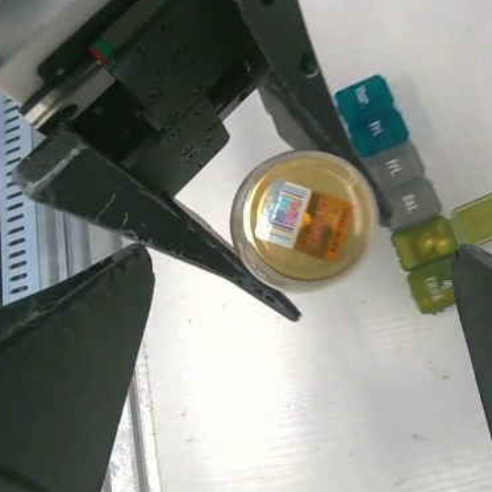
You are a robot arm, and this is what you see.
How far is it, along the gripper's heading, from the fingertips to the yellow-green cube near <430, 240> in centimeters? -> Roughly 11.2 cm.
